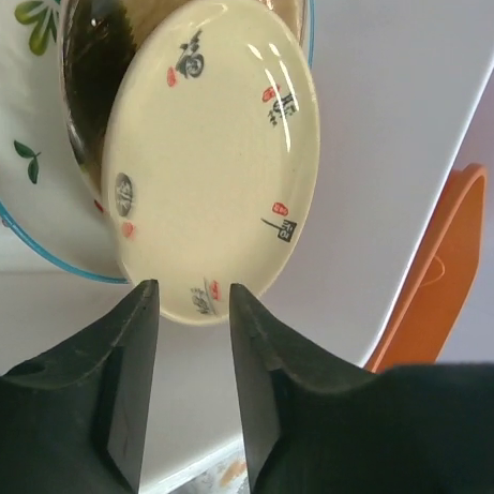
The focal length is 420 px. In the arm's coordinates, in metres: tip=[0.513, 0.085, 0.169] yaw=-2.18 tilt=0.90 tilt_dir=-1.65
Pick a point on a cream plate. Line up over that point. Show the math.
Cream plate: pixel (210, 166)
Spot straight below the gripper: (139, 263)
Offset right in the image ≈ 0.044 m
Offset up in the image ≈ 0.030 m
Image right, in the arm's axes = (cos(yaw), sin(yaw)) = (cos(-2.18), sin(-2.18)) = (-0.572, -0.820)
Image up, in the arm's axes = (-sin(yaw), cos(yaw)) = (0.820, -0.572)
Move = offset right * image right + offset up * image up = 0.044 * (-0.572, -0.820) + 0.030 * (0.820, -0.572) = (-0.001, -0.053) m
Target = tip + move = (0.513, 0.085) + (-0.001, -0.053) = (0.512, 0.032) m
Distance to move = sqrt((-0.001)^2 + (-0.053)^2) = 0.053 m
Lined up before moving (within 0.02 m)? 0.053 >= 0.02, so no
